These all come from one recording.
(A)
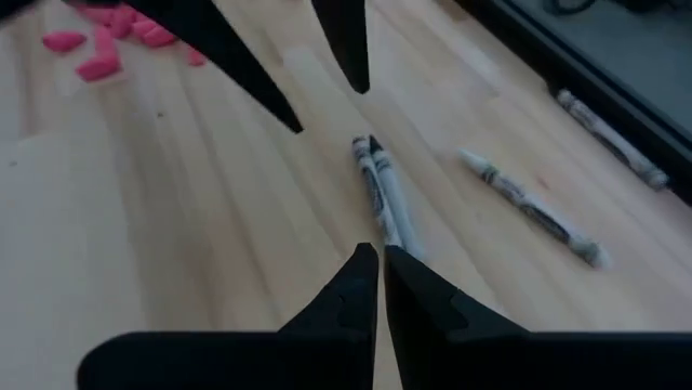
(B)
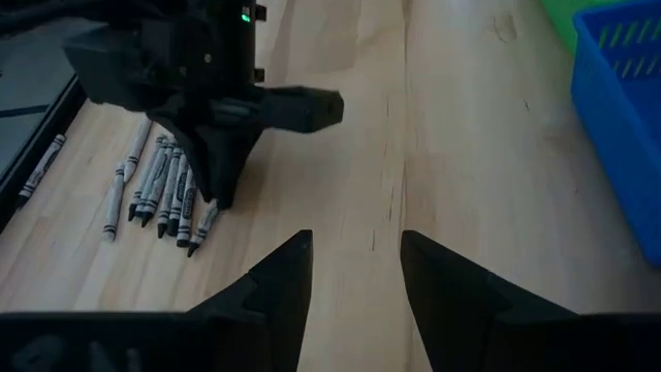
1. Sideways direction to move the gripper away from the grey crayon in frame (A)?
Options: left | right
left
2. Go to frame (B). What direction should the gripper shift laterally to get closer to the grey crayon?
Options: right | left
left
